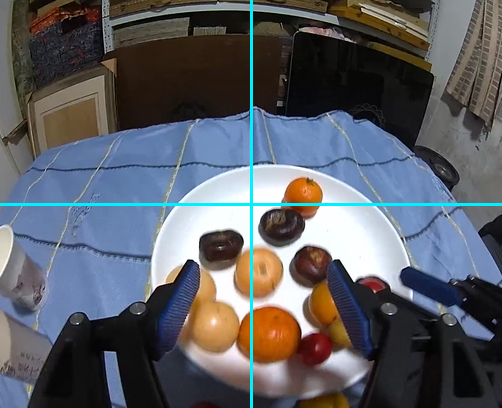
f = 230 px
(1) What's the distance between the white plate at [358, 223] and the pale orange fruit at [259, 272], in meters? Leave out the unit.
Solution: 0.147
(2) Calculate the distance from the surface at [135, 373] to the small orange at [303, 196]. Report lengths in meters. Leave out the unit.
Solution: 0.228
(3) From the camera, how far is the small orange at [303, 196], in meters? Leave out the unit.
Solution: 0.245
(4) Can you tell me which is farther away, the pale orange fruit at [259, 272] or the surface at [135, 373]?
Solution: pale orange fruit at [259, 272]
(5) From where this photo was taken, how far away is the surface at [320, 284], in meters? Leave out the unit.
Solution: 0.173
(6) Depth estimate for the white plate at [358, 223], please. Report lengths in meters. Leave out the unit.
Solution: 0.253
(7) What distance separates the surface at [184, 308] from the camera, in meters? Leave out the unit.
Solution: 0.092
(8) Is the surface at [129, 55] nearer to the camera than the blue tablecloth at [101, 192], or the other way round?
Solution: blue tablecloth at [101, 192]
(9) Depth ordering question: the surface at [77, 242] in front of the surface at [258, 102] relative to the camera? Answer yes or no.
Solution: Yes
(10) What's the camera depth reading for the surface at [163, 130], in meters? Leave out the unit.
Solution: 0.401
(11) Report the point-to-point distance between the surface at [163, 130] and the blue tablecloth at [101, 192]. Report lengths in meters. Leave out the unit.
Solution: 0.178
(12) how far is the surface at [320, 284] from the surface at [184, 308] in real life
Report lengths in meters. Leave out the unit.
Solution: 0.121
